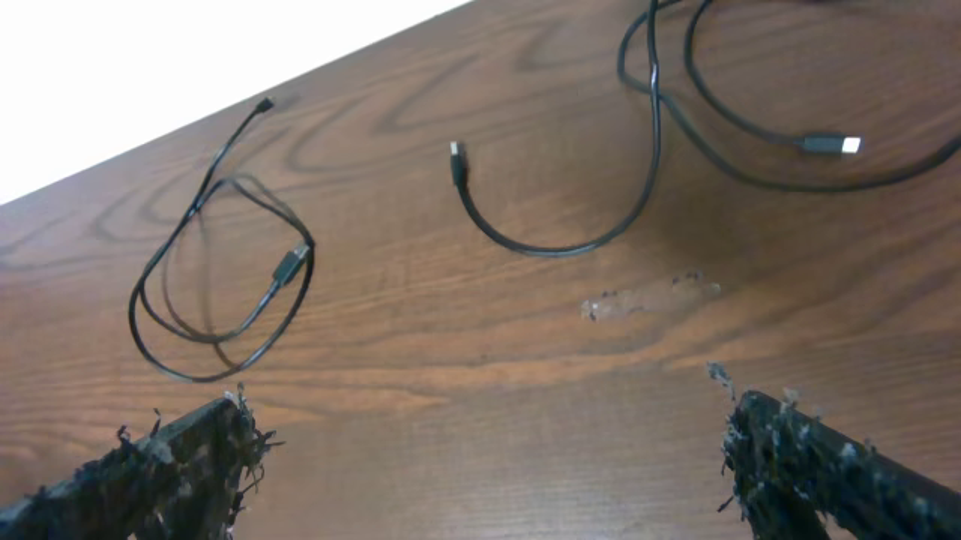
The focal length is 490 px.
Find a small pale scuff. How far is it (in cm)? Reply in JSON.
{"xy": [646, 300], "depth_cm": 30.0}
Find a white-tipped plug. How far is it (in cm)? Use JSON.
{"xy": [834, 146], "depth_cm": 28.1}
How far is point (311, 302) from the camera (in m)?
0.40
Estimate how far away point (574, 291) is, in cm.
32.0
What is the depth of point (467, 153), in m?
0.39
